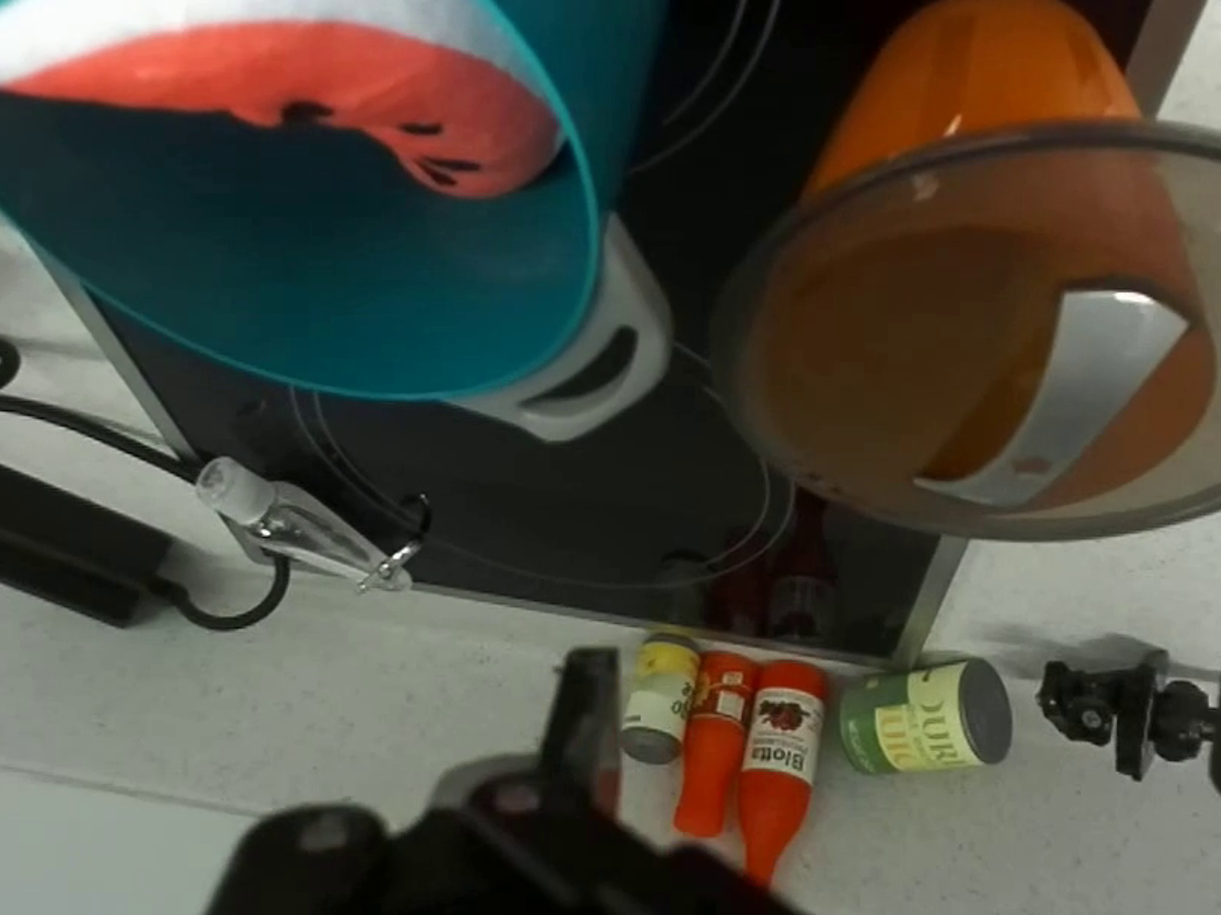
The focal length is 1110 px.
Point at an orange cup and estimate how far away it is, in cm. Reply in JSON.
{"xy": [989, 85], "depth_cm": 17.2}
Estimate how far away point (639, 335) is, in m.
0.195
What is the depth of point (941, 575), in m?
0.403
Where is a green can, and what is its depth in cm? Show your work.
Pixel: (929, 718)
Endpoints: (837, 736), (1011, 706)
Apparent size = √((1011 − 837)² + (736 − 706)²) = 177 px
Real size ≈ 7.2 cm
Depth = focal length × real size ÷ apparent size = 1110 × 7.2 ÷ 177 = 45.2 cm
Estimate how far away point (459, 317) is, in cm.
21.5
